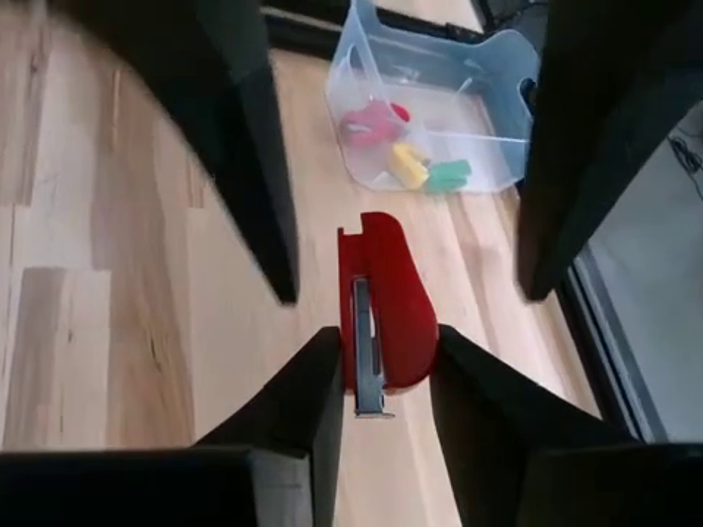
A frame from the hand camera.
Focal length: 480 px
the small red stapler near column 391, row 316 distance to camera:
9.7 cm
depth of point column 374, row 183:
39.0 cm
point column 56, row 347 camera distance:
24.8 cm
line length point column 574, row 287 to the small red stapler near column 391, row 316:
37.6 cm
point column 598, row 425/point column 150, row 442 farther from lens:
point column 150, row 442
measured depth of point column 574, row 287:
42.1 cm
lens-to-point column 157, row 436 distance:
24.9 cm
